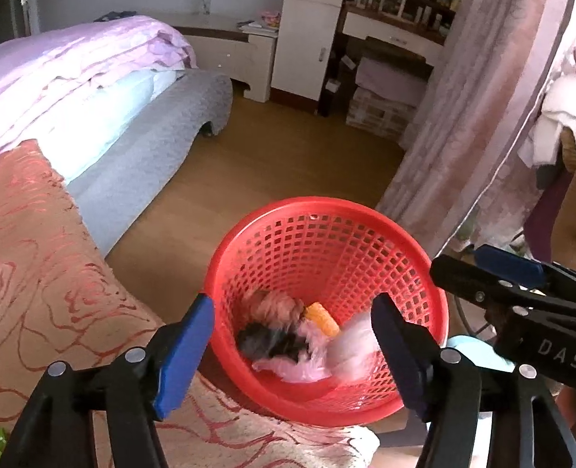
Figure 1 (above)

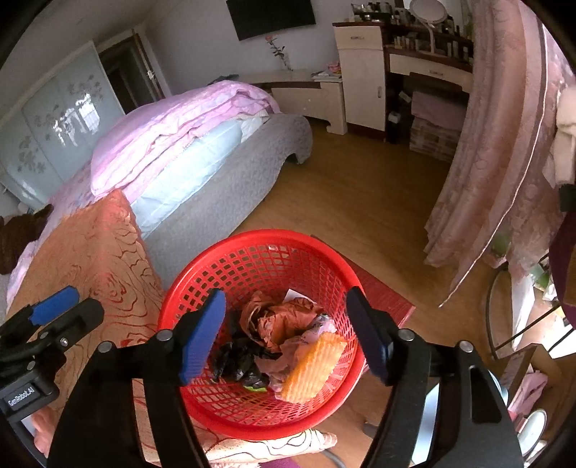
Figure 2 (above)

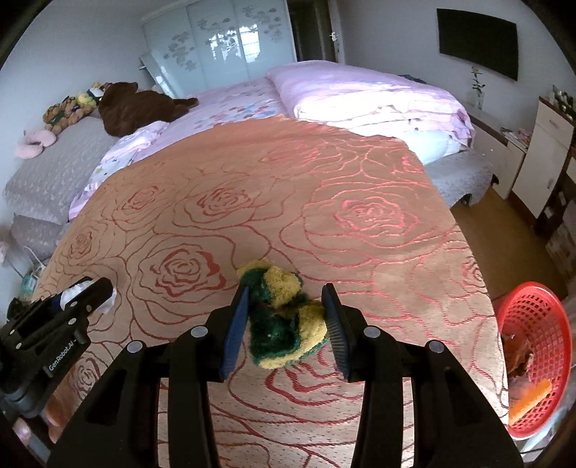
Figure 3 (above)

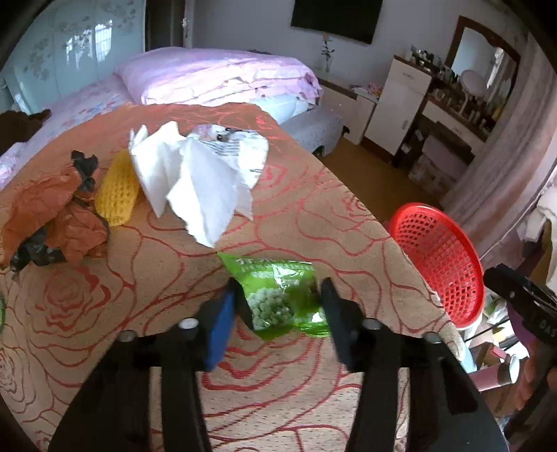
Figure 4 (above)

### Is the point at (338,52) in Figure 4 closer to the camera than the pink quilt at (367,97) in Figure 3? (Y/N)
N

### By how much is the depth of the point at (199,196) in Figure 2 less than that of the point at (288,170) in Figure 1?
32.6 centimetres

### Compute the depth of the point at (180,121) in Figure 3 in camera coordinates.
approximately 113.0 centimetres

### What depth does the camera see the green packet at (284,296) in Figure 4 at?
approximately 10.9 centimetres

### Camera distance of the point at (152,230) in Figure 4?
approximately 14.0 centimetres

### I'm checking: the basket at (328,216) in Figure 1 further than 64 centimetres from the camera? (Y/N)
N

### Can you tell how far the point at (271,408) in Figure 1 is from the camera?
approximately 16.4 centimetres

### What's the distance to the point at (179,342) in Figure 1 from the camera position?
approximately 8.2 centimetres

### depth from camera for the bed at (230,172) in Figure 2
approximately 88.0 centimetres

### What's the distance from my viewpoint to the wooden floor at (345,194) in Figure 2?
approximately 103.2 centimetres

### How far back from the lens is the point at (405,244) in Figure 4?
approximately 35.1 centimetres

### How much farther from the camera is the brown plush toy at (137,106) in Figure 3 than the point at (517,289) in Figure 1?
97.1 centimetres

